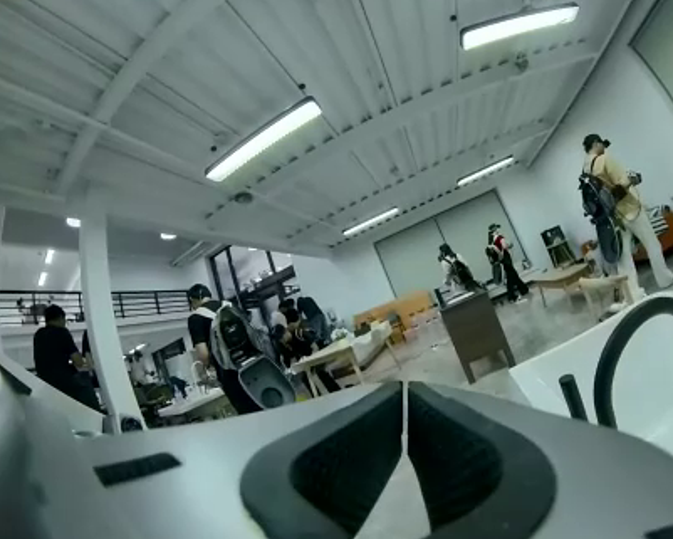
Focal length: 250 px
How much distance separates the camera from the spout at (608, 365)?
A: 0.09 metres B: 0.04 metres C: 0.18 metres D: 0.02 metres

C: 0.18 metres

From where this photo was taken, how far away is point (547, 126)?
A: 1.46 metres B: 0.70 metres C: 3.07 metres

C: 3.07 metres

Who's closer to the camera, point (438, 91) or point (307, 46)?
A: point (438, 91) B: point (307, 46)

B: point (307, 46)

Tell me the distance between the camera and point (351, 192).
A: 4.20 metres B: 7.72 metres C: 14.20 metres

A: 4.20 metres

What's the z-distance of point (563, 143) from the camera?
A: 3.05 metres B: 5.02 metres

A: 3.05 metres

